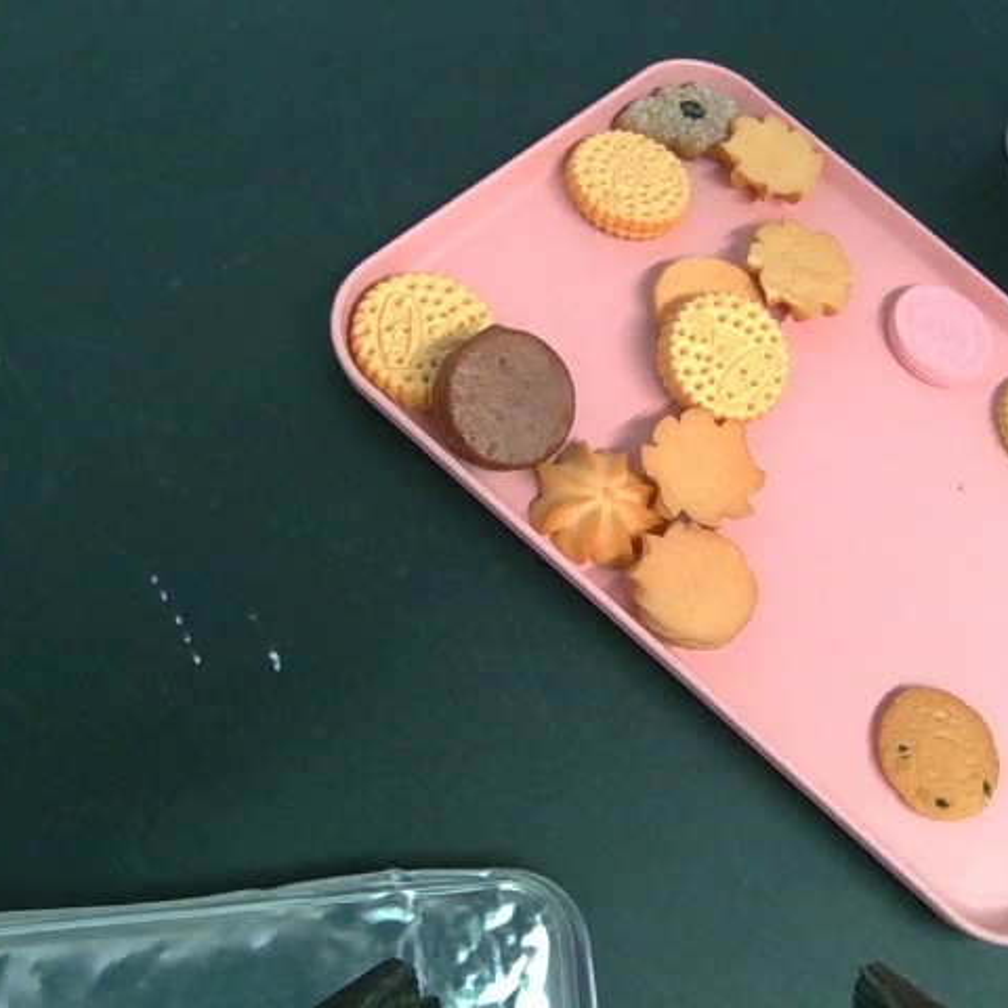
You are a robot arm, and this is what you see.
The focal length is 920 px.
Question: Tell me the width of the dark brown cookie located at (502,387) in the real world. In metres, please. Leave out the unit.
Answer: 0.044

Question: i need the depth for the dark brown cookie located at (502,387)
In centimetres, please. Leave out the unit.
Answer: 27.9

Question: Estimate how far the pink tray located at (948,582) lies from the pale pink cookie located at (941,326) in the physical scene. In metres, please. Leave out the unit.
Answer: 0.106

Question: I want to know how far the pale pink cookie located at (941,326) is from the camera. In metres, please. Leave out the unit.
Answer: 0.363

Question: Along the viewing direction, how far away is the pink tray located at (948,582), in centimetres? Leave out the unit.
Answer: 32.5

